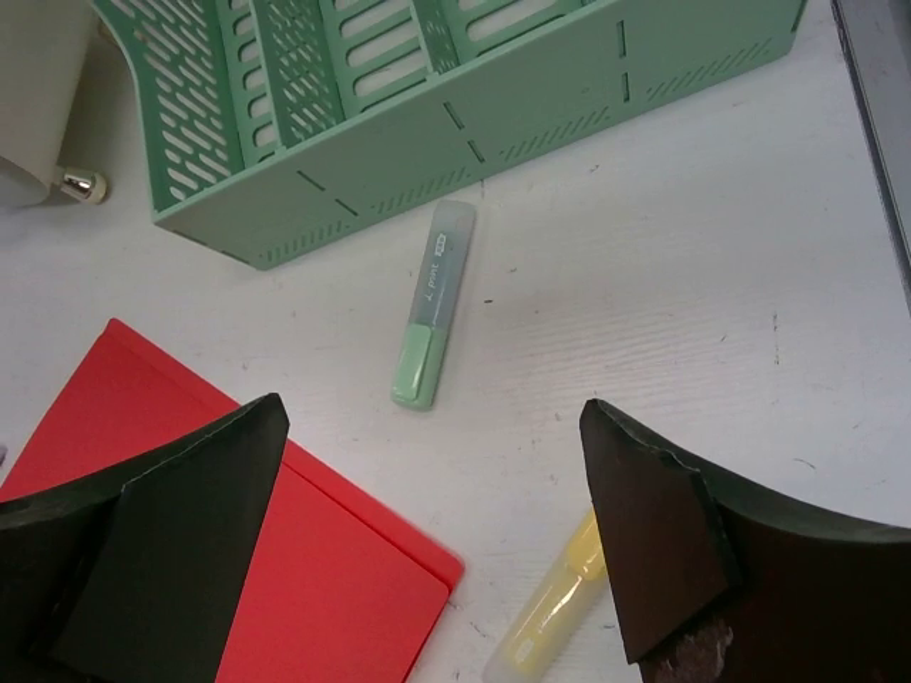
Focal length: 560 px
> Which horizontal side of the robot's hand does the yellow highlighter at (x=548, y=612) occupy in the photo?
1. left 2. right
2.
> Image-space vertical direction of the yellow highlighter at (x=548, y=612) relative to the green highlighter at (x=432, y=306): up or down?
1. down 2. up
1.
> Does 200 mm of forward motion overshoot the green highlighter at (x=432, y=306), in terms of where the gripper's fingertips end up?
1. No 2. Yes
2.
